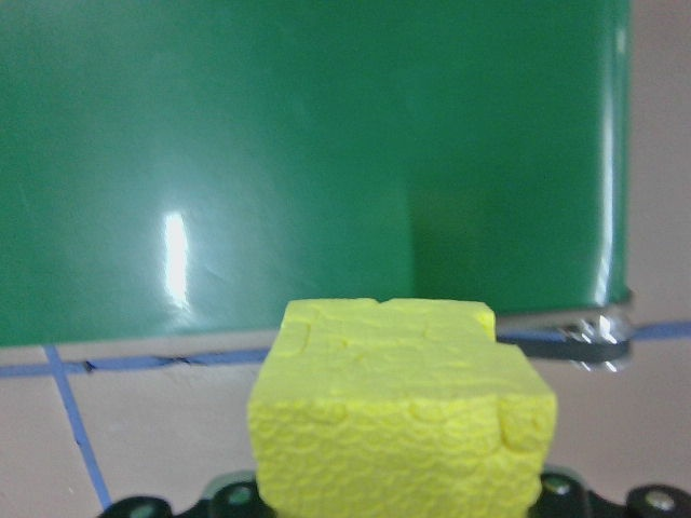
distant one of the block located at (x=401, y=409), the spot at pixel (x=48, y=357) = The spot at pixel (x=48, y=357).
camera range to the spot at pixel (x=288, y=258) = 0.20 m.
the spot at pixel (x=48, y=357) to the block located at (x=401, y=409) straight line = 0.33 m.
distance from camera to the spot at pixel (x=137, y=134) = 0.20 m.
